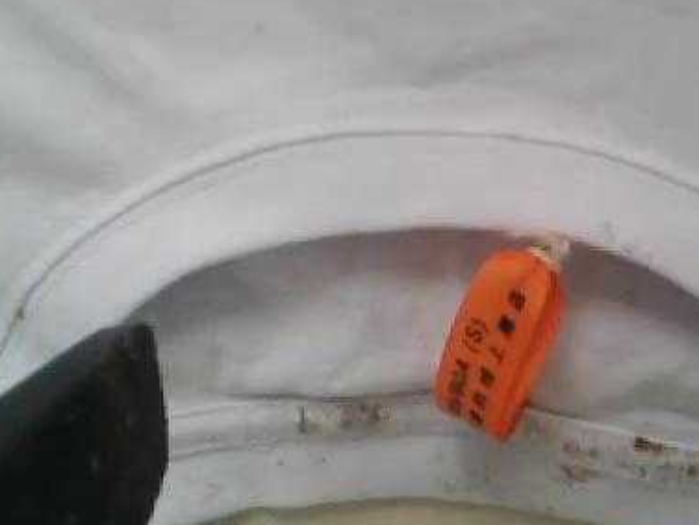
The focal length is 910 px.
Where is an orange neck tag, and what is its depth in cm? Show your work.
Pixel: (499, 340)
Edge pixels: (467, 422), (539, 243)
Size in pixels = √((539 − 467)² + (422 − 243)²) = 193 px
Real size ≈ 3.4 cm
Depth = focal length × real size / size in pixels = 910 × 3.4 / 193 = 16.0 cm
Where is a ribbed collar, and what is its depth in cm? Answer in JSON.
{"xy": [451, 175], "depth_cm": 16.5}
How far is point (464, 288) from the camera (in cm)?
17.6
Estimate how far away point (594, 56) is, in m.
0.166
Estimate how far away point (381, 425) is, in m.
0.184
